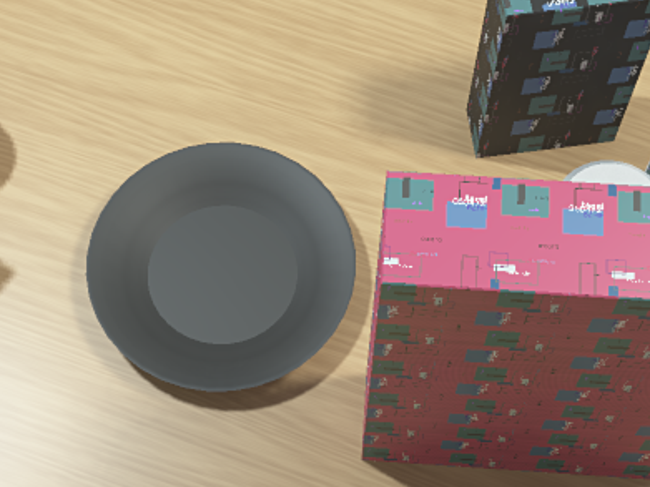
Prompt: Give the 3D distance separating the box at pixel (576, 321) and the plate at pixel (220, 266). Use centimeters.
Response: ~33.5 cm.

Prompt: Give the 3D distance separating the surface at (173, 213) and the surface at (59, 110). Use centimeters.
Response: ~11.3 cm.

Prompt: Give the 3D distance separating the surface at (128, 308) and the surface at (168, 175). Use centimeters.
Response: ~9.3 cm.

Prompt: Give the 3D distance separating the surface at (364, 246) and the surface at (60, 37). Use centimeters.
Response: ~25.9 cm.

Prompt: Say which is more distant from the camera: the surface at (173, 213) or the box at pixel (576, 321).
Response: The surface at (173, 213).

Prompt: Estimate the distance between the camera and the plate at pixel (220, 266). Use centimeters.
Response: ~99.3 cm.

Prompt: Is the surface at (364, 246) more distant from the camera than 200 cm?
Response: No.

